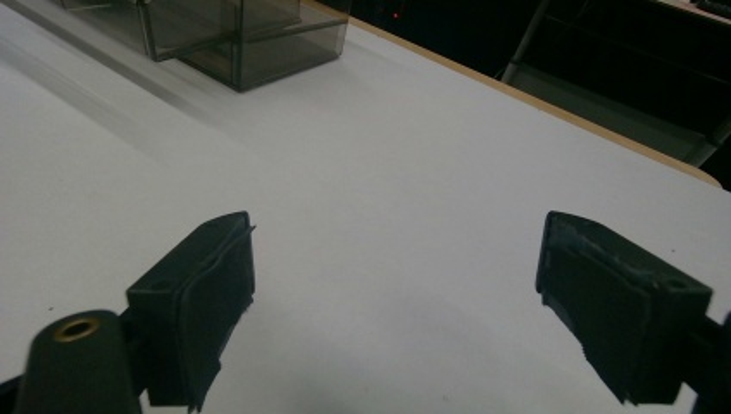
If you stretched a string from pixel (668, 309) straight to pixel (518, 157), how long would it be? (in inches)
9.8in
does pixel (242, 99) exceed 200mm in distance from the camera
Yes
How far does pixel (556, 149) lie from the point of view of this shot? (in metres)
0.322m
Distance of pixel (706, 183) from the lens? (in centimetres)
34.7cm
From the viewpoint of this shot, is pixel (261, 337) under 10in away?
Yes
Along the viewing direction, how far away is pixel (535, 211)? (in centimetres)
24.4cm
